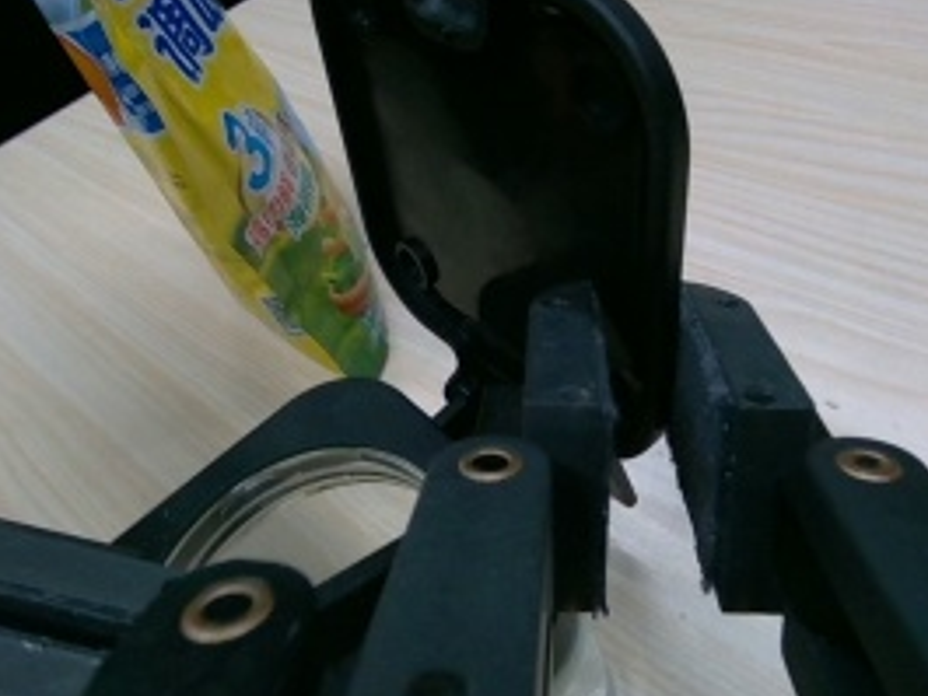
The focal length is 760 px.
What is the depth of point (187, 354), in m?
0.288
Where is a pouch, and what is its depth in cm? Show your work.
Position in the image: (229, 124)
Endpoints: (133, 152), (263, 63)
Span in the image = √((263 - 133)² + (152 - 63)²) = 158 px
Real span ≈ 4.4 cm
Distance = focal length × real span / span in the image = 760 × 4.4 / 158 = 21.2 cm
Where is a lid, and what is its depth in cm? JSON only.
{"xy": [527, 141], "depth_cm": 9.2}
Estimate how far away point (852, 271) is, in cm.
26.0
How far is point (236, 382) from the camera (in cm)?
27.4
